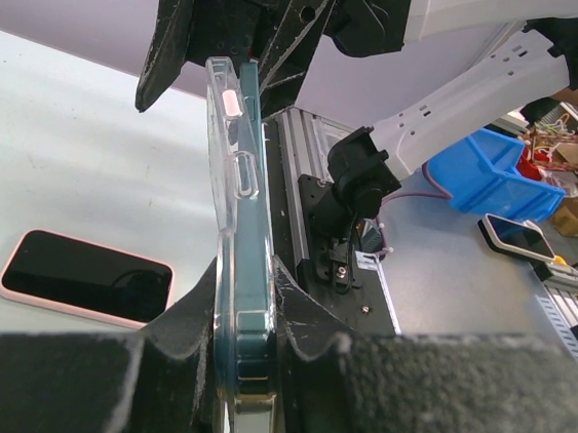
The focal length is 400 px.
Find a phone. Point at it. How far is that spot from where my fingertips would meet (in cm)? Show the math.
Where the fingertips would meet: at (248, 258), depth ~ 14.9 cm
Phone: at (59, 273), depth ~ 37.2 cm
Ahead = object depth - fingertip depth = 37.2 - 14.9 = 22.3 cm
Right of the fingertips ~ -17.9 cm
Down from the fingertips ~ 4.1 cm
Total distance = sqrt(ahead**2 + right**2 + down**2) = sqrt(22.3**2 + (-17.9)**2 + 4.1**2) = 28.9 cm
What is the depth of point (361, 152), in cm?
48.7
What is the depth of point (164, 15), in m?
0.21
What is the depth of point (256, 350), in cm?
8.0
